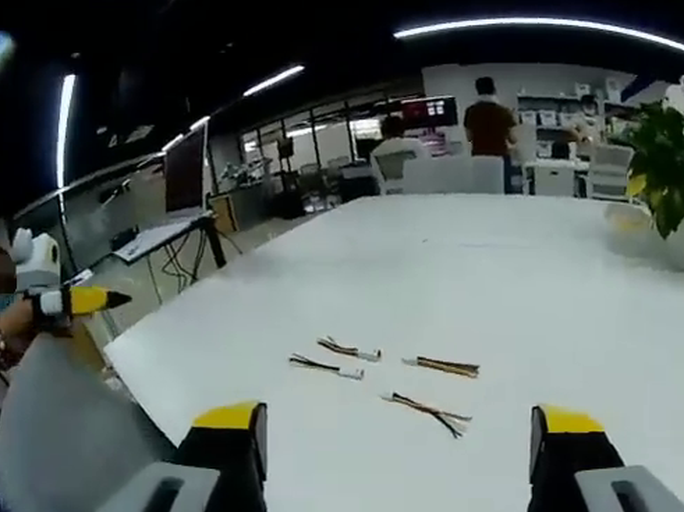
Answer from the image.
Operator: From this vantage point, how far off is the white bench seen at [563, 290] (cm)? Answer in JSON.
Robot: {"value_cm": 34.6}
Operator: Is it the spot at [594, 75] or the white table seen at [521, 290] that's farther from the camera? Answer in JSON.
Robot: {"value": "spot at [594, 75]"}
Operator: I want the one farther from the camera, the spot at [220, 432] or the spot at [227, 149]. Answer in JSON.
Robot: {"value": "spot at [227, 149]"}
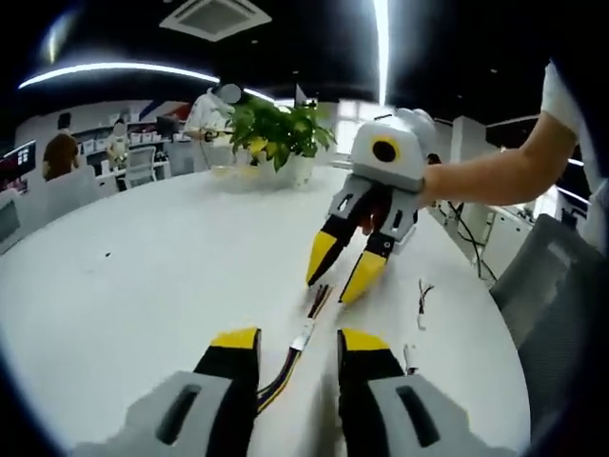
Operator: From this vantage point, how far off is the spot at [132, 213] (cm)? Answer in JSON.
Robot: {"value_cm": 37.2}
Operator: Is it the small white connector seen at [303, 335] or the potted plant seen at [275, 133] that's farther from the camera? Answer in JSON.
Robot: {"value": "potted plant"}
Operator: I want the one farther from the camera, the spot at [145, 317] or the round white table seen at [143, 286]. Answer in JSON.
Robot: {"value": "round white table seen at [143, 286]"}
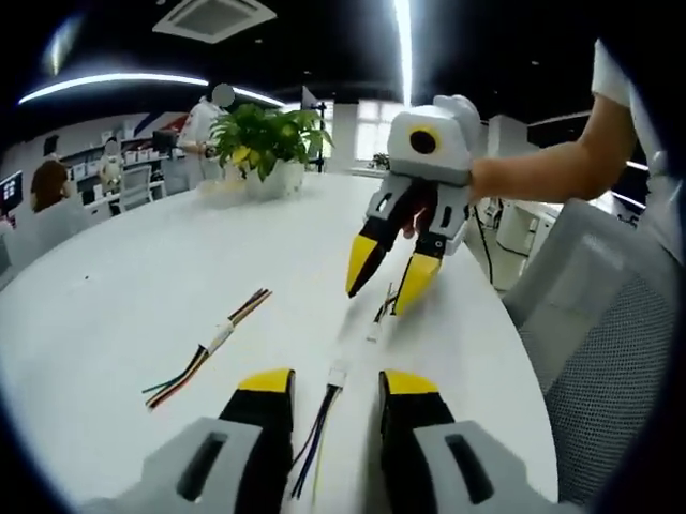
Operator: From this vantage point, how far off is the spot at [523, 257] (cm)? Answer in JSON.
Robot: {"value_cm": 261.7}
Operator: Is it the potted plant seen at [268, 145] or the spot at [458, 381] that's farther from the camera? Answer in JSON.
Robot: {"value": "potted plant seen at [268, 145]"}
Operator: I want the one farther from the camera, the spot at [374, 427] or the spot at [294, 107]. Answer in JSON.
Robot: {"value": "spot at [294, 107]"}
